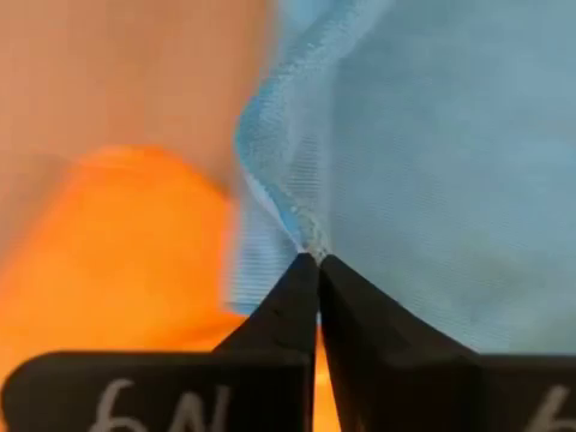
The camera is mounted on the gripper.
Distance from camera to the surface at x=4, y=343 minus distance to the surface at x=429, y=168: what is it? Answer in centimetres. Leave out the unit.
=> -6.5
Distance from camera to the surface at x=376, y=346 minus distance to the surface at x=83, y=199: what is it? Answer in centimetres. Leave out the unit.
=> -12.3
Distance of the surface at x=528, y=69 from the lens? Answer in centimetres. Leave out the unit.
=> 26.0
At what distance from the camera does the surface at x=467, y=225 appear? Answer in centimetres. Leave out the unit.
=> 23.4
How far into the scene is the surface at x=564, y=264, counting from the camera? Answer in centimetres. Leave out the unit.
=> 24.8
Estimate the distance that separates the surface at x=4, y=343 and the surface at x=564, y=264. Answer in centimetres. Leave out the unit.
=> 31.0
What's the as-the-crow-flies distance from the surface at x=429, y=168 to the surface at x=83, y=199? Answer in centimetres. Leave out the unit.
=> 18.7
